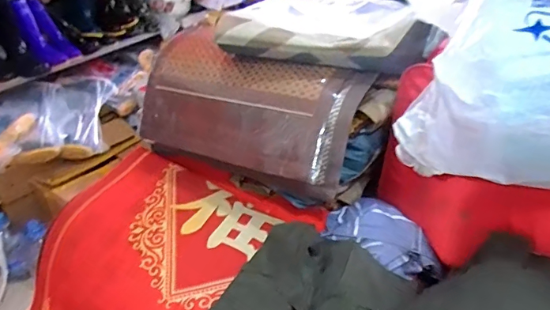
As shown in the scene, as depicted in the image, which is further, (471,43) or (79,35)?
(79,35)

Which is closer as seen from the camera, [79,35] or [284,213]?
[284,213]

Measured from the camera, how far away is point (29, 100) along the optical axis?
74.88 inches

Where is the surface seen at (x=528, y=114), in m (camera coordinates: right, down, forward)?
(0.309, -0.050, 0.540)

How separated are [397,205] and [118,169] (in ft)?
2.288

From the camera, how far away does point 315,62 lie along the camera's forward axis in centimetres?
90.4

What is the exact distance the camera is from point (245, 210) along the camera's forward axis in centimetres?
95.9

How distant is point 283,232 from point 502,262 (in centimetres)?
36.6

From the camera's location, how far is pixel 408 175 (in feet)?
2.727

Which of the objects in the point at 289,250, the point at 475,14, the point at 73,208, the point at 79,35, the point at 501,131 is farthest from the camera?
the point at 79,35

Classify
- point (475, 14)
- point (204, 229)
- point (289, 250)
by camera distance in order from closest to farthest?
point (475, 14), point (289, 250), point (204, 229)

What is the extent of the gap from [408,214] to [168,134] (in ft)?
1.879

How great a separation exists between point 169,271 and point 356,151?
43.3cm

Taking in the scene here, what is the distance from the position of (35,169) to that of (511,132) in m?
1.803

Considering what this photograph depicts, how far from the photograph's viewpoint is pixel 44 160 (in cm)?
182.0

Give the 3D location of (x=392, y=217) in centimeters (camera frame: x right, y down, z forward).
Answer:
(22.7, 12.1, 85.5)

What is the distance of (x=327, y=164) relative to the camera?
818 millimetres

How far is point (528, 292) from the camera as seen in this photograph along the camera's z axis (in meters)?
0.549

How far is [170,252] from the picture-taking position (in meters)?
0.904

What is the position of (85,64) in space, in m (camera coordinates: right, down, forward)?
(-0.886, -0.423, 2.072)

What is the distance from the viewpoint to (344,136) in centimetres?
80.8

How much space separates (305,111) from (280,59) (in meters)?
0.164

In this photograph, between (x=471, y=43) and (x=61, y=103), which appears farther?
(x=61, y=103)
